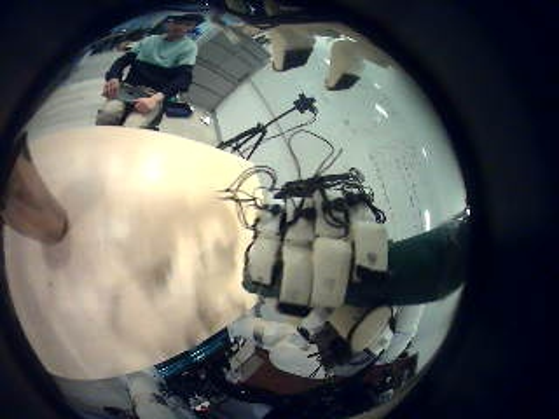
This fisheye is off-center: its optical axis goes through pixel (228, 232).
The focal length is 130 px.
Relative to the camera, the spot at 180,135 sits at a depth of 1.23 m.
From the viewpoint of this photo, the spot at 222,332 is 0.46 m away.
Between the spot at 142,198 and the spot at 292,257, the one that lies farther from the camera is the spot at 142,198.
